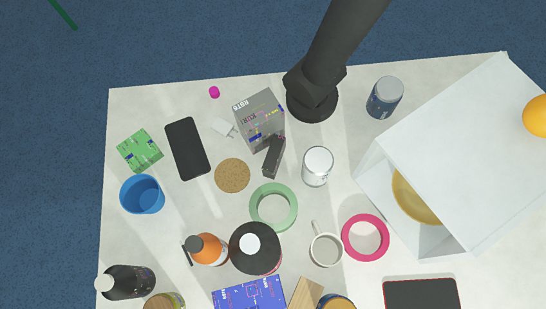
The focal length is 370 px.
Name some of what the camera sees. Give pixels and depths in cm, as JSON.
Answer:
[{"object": "bottle", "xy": [255, 249], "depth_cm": 54.9}, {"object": "can", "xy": [317, 166], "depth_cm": 78.1}, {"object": "cup", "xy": [141, 195], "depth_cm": 89.7}]

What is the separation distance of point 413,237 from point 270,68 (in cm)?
109.3

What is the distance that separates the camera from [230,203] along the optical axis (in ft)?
2.910

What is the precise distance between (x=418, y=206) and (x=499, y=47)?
4.098 ft

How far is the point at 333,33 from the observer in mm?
597

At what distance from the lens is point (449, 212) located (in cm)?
60.5

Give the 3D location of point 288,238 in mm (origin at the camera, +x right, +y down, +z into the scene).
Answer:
(35, 192, 856)

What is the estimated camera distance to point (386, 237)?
32.49 inches

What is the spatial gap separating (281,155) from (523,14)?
5.154 feet

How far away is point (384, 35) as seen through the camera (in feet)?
5.699

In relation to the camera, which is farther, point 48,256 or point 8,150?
point 8,150

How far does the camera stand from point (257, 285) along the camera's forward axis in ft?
2.485

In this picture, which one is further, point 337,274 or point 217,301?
point 337,274

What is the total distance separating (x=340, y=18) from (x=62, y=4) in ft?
5.977

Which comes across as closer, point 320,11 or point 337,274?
point 337,274

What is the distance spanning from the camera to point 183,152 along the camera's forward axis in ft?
3.028

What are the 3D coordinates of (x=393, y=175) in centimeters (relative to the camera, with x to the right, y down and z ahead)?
(27.3, 4.7, 84.7)

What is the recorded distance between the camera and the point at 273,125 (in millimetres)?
826
